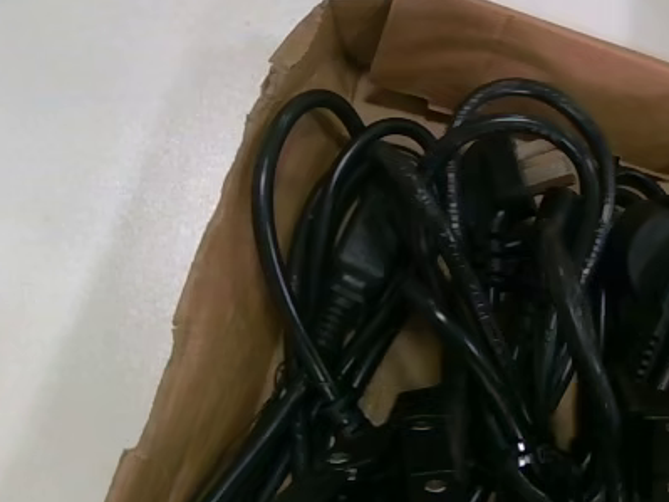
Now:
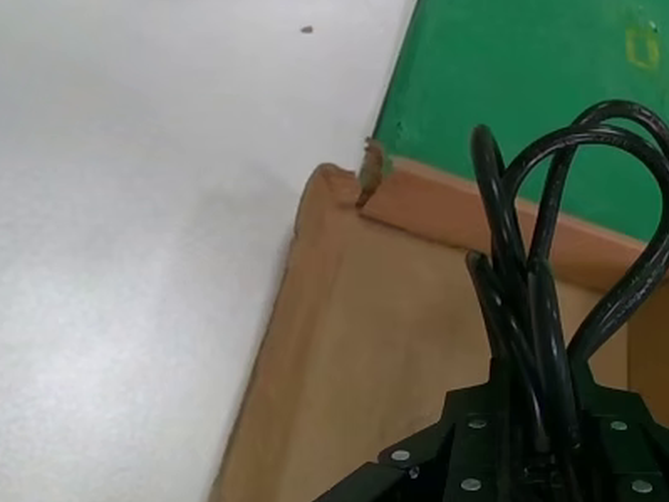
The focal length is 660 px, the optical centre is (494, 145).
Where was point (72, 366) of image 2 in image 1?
out of view
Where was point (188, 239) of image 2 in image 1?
out of view
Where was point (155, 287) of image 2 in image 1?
out of view
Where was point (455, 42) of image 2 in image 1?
out of view
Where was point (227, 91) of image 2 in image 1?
out of view
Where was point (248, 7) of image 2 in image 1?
out of view
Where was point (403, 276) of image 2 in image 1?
out of view
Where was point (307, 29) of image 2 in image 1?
out of view
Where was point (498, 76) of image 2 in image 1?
out of view
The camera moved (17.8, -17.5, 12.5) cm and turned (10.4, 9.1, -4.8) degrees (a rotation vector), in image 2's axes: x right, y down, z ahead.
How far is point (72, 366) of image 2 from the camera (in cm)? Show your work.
Same point in image 1: out of view, so can't triangulate
Depth by eye ≈ 26.5 cm
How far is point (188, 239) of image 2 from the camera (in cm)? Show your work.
Same point in image 1: out of view, so can't triangulate
Depth by eye ≈ 30.7 cm
